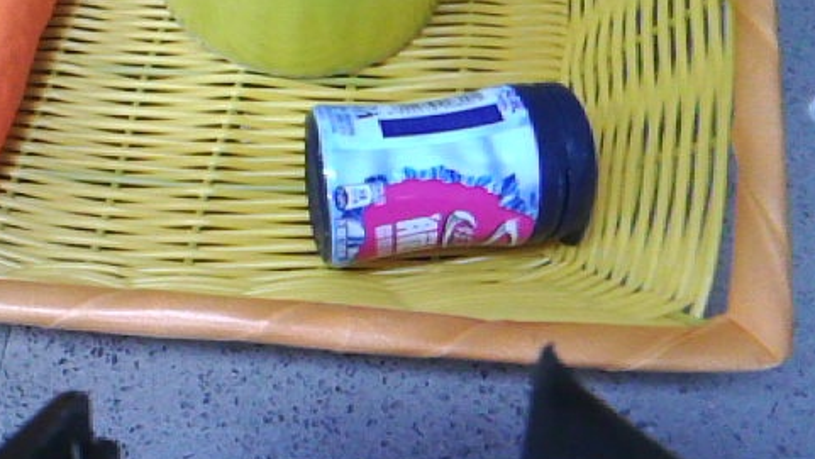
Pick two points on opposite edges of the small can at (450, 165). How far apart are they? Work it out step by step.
Real size ≈ 4.3 cm
Edges: (443, 100), (460, 250)
Apparent size = √((460 − 443)² + (250 − 100)²) = 151 px
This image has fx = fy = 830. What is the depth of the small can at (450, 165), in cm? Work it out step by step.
Depth = focal length × real size ÷ apparent size = 830 × 4.3 ÷ 151 = 23.6 cm
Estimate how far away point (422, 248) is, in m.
0.24
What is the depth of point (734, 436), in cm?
25.1
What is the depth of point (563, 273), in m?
0.25
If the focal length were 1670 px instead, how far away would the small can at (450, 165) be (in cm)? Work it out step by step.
Depth = focal length × real size ÷ apparent size = 1670 × 4.3 ÷ 151 = 47.6 cm
